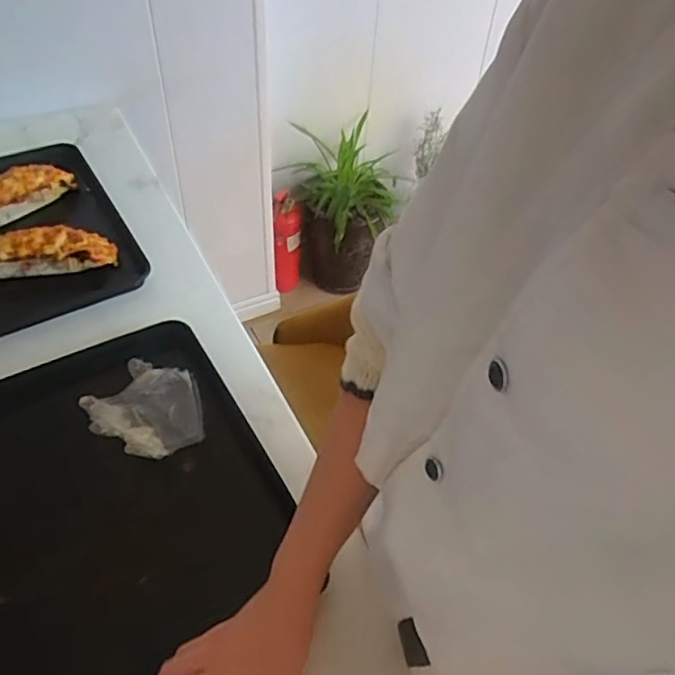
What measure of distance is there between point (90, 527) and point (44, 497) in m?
0.070

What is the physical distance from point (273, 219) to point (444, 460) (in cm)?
140.4

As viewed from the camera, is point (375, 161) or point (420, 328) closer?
point (420, 328)

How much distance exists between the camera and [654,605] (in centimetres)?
21.5

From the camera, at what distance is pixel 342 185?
1.658m

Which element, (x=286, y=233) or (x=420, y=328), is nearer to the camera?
(x=420, y=328)

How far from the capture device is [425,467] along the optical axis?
352 millimetres

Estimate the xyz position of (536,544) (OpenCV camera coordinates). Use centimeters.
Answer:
(8.6, 9.0, 26.1)

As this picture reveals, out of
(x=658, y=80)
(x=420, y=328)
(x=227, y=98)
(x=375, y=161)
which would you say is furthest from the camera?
(x=375, y=161)

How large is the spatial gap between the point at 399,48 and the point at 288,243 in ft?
1.984

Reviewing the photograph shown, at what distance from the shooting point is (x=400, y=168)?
1741 millimetres

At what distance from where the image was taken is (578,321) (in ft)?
0.741

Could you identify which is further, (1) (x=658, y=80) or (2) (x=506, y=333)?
(2) (x=506, y=333)

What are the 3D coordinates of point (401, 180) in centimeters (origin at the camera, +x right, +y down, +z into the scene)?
(18.7, -45.8, 175.5)

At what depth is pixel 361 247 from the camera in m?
1.762

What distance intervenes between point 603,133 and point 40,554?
625 millimetres

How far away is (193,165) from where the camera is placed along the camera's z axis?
134.2 centimetres

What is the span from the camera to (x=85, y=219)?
38.73 inches

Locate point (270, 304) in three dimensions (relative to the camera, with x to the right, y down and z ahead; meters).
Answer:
(-0.208, -0.102, 1.874)

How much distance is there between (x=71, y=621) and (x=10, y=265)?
1.648ft

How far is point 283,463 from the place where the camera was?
685 mm

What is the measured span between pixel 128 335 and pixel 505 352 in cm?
61.7

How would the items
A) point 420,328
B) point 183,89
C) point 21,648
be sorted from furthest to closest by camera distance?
point 183,89, point 21,648, point 420,328
